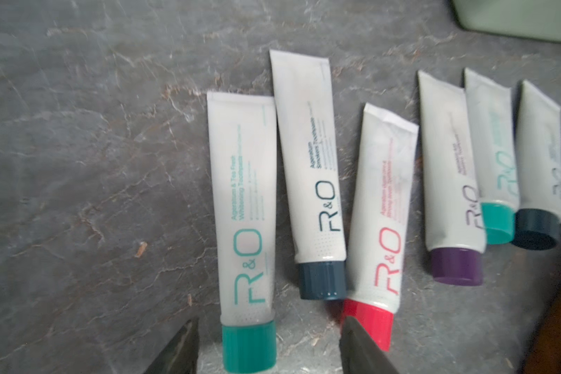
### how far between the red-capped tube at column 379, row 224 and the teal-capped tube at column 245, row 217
About 8.4 cm

